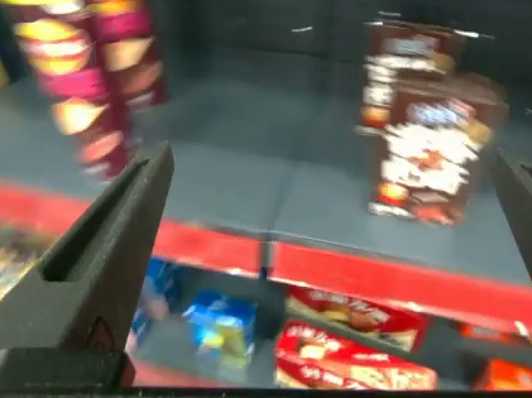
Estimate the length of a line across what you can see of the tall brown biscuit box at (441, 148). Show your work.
Physical size ≈ 8.8 cm
Opposite edges: (385, 131), (479, 161)
Size in pixels = √((479 - 385)² + (161 - 131)²) = 99 px
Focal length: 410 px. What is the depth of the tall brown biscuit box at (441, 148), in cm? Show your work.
Distance from the camera = focal length · physical size / size in pixels = 410 · 8.8 / 99 = 36.4 cm
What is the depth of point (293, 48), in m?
0.584
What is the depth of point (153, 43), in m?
0.533
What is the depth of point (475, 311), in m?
0.396
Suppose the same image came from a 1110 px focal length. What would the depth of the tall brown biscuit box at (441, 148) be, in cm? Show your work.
Distance from the camera = focal length · physical size / size in pixels = 1110 · 8.8 / 99 = 98.7 cm
